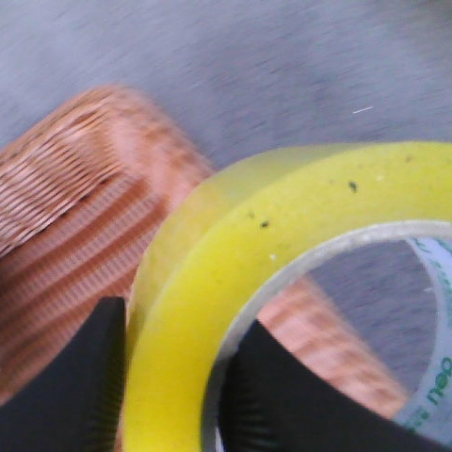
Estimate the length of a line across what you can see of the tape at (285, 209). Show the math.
Physical size ≈ 6.8 cm
Edges: (128, 376), (435, 143)
Apparent size = √((435 - 128)² + (376 - 143)²) = 385 px
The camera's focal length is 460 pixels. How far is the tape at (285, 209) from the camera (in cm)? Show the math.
Depth = focal length × physical size / apparent size = 460 × 6.8 / 385 = 8.1 cm
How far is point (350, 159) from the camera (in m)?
0.08
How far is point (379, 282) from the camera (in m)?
0.31
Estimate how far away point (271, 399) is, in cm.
7.0
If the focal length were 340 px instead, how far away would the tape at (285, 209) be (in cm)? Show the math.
Depth = focal length × physical size / apparent size = 340 × 6.8 / 385 = 6.0 cm
